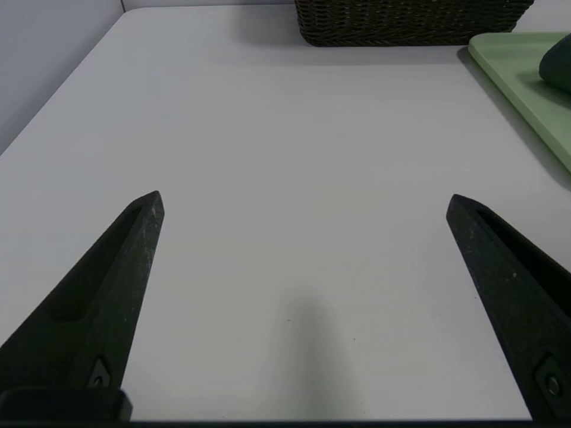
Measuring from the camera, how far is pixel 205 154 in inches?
11.66

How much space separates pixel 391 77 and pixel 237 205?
230mm

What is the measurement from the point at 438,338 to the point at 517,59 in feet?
1.172

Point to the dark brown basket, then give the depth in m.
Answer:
(406,23), 0.421 m

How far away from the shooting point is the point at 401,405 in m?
0.165

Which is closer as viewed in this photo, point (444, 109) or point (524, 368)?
point (524, 368)

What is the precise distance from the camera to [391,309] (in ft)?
0.653

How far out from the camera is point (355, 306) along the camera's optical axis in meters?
0.200

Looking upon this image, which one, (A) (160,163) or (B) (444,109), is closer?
(A) (160,163)

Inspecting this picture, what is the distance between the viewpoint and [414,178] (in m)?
0.275

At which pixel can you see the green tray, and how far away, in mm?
(567, 137), 305 mm

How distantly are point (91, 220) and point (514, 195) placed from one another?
0.282m

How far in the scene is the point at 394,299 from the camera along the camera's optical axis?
0.666 ft

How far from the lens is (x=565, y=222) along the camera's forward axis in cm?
24.2

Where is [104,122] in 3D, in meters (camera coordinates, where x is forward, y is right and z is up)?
(0.333, -0.160, 0.080)

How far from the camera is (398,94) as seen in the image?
362 millimetres

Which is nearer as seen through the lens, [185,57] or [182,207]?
[182,207]

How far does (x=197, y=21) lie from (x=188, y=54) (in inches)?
4.48

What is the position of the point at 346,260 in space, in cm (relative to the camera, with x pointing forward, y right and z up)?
(22.2, 3.5, -2.7)
